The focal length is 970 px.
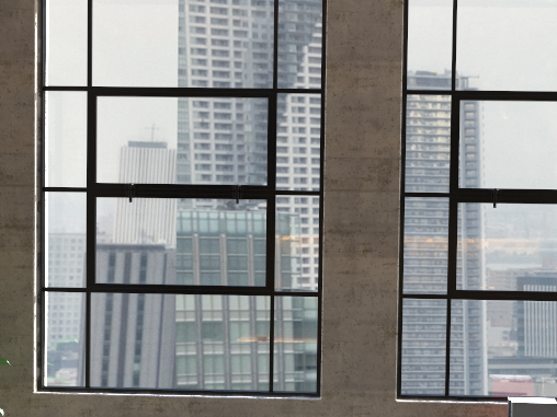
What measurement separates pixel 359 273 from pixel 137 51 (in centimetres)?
193

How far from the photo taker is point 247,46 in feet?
20.0

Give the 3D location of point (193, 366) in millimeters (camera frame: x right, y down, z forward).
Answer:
(-529, 985, 6062)

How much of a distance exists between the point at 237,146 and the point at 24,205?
1.36m

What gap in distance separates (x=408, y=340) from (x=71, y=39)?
2792mm

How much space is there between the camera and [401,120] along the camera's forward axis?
594 centimetres

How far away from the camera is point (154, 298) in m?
6.10

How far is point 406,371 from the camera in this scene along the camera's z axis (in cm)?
591

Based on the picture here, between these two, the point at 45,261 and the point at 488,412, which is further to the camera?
the point at 45,261

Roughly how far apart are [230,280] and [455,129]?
65.6 inches

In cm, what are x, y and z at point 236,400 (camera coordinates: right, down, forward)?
(-26, 118, 595)

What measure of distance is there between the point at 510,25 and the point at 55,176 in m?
2.95

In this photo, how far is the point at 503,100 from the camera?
19.3 ft

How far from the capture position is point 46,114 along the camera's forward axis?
20.4ft

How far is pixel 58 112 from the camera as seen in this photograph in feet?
20.4

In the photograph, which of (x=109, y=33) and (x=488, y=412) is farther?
(x=109, y=33)

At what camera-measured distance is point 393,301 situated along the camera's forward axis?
19.2 feet

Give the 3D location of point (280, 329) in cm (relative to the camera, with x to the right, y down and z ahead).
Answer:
(1, 75, 601)

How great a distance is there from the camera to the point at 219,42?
6109 millimetres

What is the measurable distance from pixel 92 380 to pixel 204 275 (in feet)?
3.18
